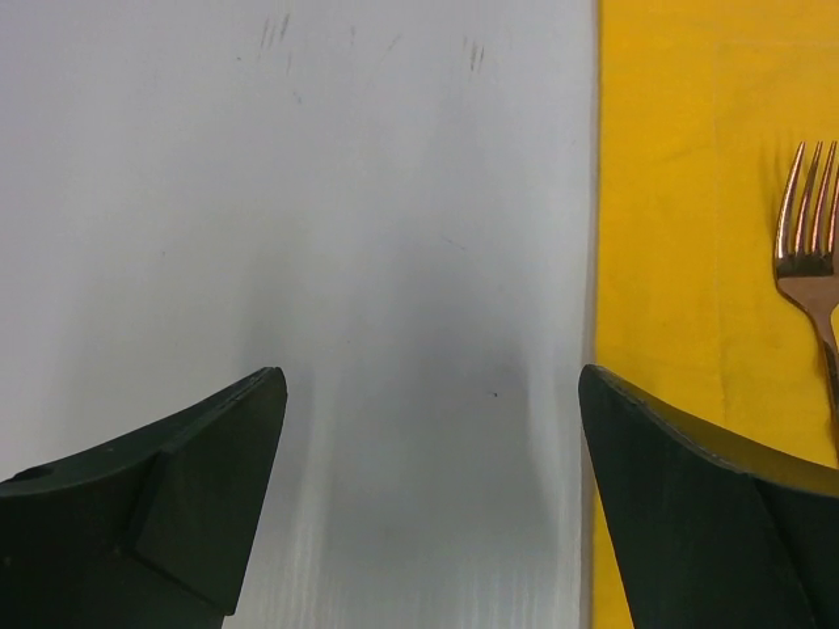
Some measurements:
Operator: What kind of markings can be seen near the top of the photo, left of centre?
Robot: Short, dark scuff marks
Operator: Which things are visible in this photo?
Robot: A copper-coloured fork, a yellow cloth-like sheet, a pale grey surface and two dark gripper fingers are visible.
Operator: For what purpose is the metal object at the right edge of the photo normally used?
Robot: Eating food
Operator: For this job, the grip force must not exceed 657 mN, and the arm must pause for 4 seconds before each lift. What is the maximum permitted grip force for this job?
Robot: 657 mN
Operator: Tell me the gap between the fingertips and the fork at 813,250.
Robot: Approx. 6.0 inches
